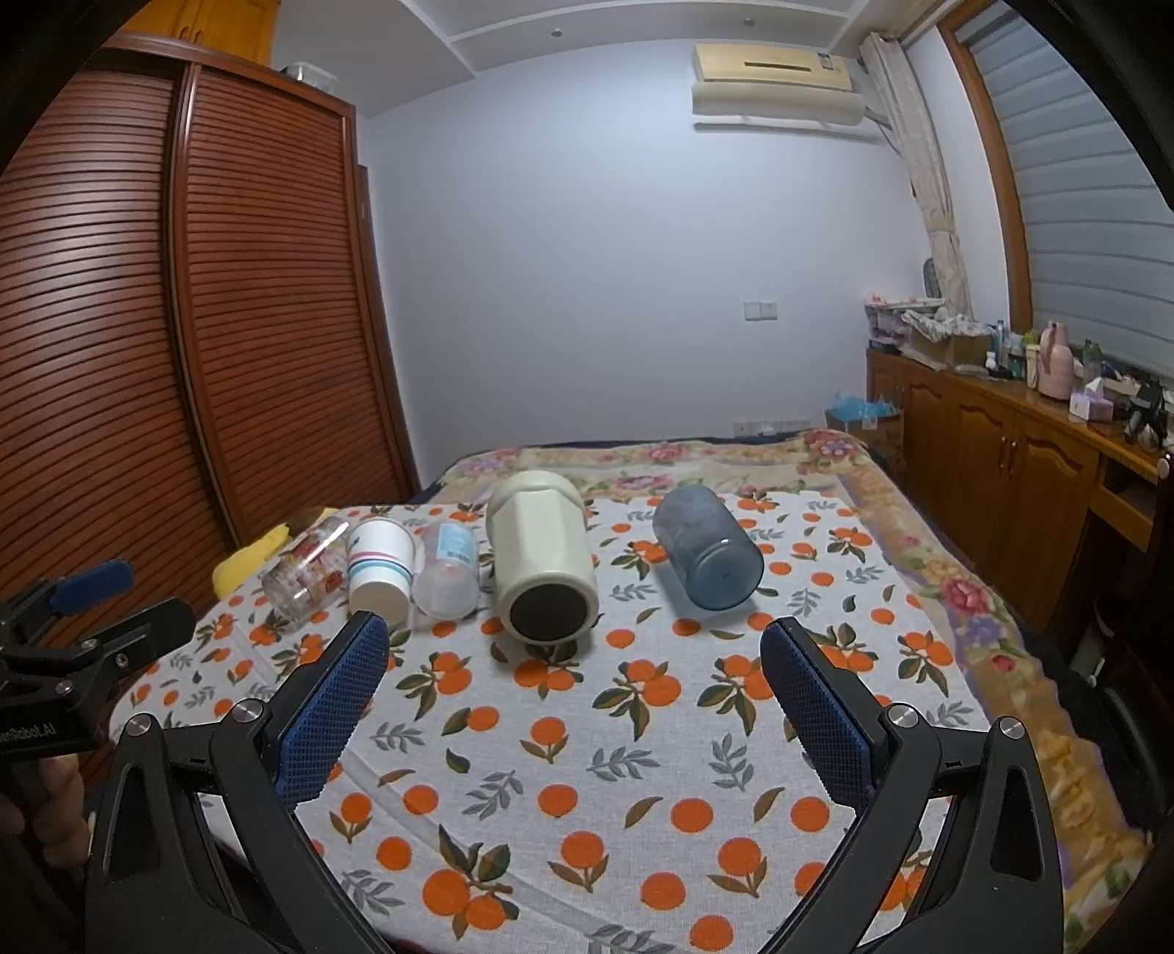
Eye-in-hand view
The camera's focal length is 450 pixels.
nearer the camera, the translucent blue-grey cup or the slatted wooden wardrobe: translucent blue-grey cup
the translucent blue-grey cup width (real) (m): 0.06
